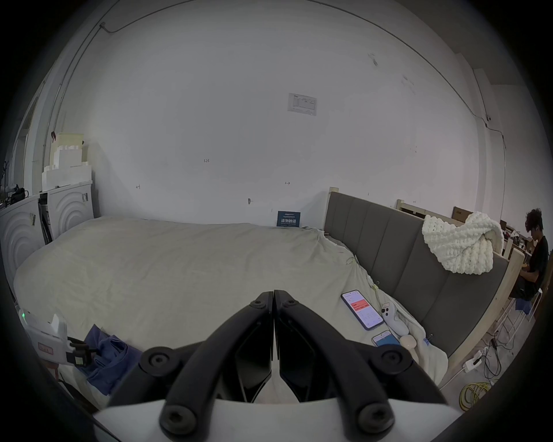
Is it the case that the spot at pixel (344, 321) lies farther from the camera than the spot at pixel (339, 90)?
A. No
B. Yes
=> A
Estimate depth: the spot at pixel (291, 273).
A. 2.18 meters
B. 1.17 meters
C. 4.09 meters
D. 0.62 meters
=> D
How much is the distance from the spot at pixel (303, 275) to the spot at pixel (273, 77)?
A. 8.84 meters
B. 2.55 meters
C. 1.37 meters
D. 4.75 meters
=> C
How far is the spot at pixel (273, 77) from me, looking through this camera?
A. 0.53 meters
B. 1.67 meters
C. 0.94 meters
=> C
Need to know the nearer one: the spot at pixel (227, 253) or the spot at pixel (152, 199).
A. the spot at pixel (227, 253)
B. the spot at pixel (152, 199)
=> A
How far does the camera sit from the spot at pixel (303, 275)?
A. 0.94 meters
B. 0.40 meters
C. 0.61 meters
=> C
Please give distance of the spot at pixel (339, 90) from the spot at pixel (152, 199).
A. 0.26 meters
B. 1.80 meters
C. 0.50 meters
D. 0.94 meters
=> B
